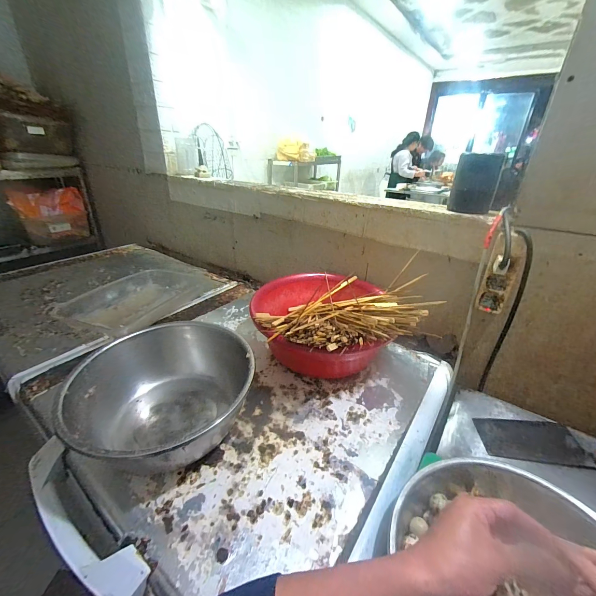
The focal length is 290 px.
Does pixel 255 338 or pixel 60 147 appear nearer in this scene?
pixel 255 338

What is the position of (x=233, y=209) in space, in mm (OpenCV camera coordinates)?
(-243, -337, 1113)

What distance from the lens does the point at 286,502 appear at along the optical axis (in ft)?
1.439

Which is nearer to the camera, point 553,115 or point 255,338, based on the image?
point 553,115

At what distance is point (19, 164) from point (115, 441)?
1.564 m

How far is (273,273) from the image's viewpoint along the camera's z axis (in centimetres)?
109.9

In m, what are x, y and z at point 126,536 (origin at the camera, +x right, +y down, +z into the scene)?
(-0.234, 0.324, 0.400)

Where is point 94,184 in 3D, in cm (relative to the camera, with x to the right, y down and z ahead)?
(-119.4, -66.3, 171.8)

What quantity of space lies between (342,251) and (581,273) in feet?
1.748

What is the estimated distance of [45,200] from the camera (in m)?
1.634

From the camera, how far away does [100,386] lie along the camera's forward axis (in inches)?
21.11

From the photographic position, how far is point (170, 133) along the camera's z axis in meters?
1.193

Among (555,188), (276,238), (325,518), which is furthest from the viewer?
(276,238)

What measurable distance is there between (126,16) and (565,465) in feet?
5.921

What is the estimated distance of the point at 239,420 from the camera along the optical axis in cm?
56.9

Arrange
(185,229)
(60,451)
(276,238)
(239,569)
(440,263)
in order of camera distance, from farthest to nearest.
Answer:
(185,229) > (276,238) > (440,263) > (60,451) > (239,569)

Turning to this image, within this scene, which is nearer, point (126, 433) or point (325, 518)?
point (325, 518)

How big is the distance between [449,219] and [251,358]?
53.3 centimetres

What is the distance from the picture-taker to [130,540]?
394 millimetres

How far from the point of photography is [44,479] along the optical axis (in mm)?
469

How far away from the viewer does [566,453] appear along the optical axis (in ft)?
1.978

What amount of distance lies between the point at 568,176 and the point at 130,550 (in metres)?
0.919

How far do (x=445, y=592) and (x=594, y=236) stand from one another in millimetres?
628
